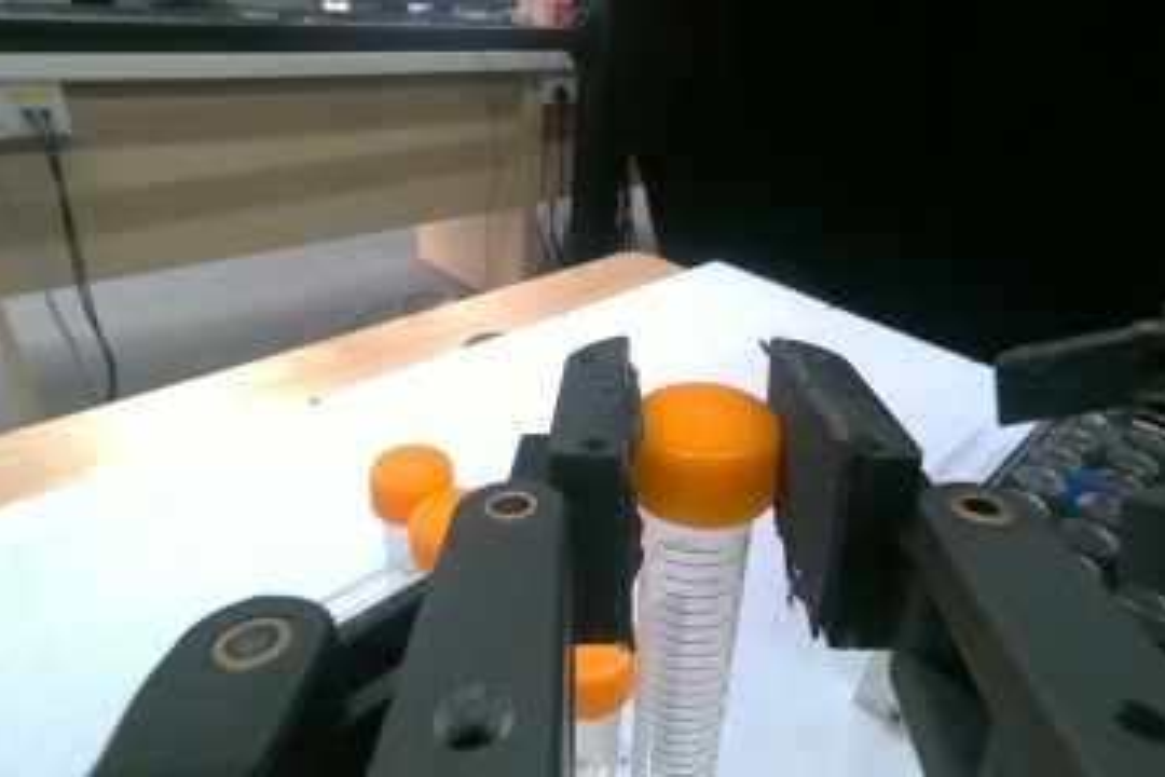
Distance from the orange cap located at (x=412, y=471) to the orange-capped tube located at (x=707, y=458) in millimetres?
107
